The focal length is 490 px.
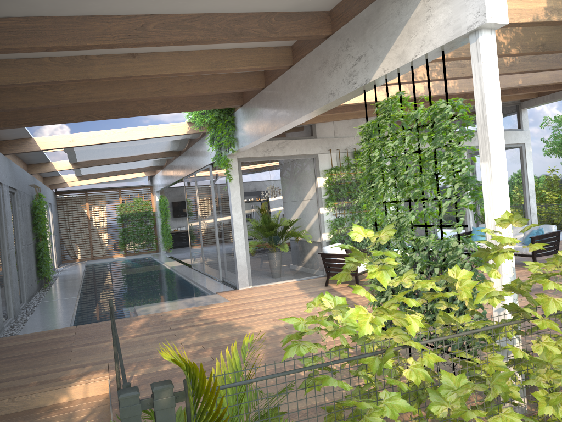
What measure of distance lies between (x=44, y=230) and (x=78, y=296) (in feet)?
9.05

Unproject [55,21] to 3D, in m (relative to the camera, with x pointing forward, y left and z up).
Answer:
(4.33, 2.01, 1.69)

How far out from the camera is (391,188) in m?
4.52

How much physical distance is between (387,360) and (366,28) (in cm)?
340

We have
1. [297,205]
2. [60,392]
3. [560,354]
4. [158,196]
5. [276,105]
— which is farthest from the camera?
[158,196]

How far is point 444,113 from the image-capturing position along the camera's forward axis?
3.83 metres

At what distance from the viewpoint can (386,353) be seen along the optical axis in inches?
92.6

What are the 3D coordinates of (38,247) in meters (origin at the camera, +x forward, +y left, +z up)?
(12.32, 6.13, -0.92)

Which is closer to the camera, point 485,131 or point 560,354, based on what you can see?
point 560,354

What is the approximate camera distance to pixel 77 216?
21761mm

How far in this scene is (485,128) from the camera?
3413 mm

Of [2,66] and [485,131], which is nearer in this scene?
[485,131]

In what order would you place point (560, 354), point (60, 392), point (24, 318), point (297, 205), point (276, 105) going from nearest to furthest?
point (560, 354) → point (60, 392) → point (276, 105) → point (24, 318) → point (297, 205)

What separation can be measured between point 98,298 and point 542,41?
9.76 m

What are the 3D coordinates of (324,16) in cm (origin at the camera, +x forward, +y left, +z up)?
(528, -47, 210)

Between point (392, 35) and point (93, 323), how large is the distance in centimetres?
626

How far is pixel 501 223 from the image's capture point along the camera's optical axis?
108 inches

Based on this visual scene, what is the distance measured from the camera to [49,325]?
8.02 meters

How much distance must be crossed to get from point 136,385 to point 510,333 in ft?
11.5

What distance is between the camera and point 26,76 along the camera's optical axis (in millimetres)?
5246

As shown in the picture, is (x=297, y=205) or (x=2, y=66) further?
(x=297, y=205)

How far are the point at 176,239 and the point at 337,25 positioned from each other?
19784 millimetres

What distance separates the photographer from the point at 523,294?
2.75m
